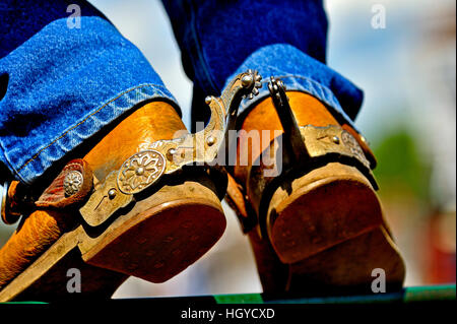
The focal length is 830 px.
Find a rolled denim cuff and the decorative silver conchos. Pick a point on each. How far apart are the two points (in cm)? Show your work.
Rolled denim cuff: at (303, 79), depth ≈ 66.8 cm
Decorative silver conchos: at (140, 171), depth ≈ 57.0 cm
Gap across the image ≈ 14.0 cm
Depth gap = 66.8 - 57.0 = 9.8 cm
Distance = √(gap across the image² + depth gap²) = √(14.0² + 9.8²) = 17.1 cm
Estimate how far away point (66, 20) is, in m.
0.636
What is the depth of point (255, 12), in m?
0.712
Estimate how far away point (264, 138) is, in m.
0.645
